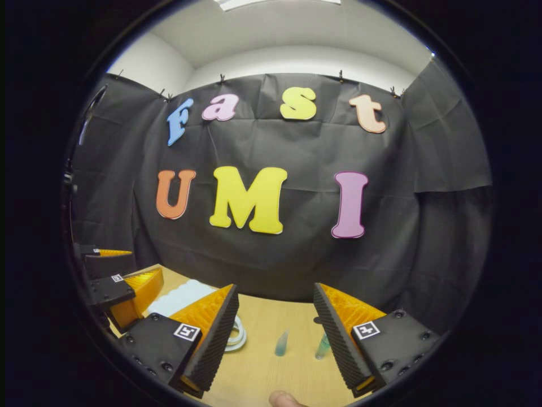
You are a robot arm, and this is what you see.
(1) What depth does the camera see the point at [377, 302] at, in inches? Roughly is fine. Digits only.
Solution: 27
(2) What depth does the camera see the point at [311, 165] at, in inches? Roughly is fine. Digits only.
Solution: 30
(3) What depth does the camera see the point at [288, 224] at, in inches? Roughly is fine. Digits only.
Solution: 30
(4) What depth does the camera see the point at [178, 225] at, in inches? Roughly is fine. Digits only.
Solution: 35
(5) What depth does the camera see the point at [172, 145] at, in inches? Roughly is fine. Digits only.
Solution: 38
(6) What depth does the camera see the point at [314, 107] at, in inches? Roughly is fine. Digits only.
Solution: 31
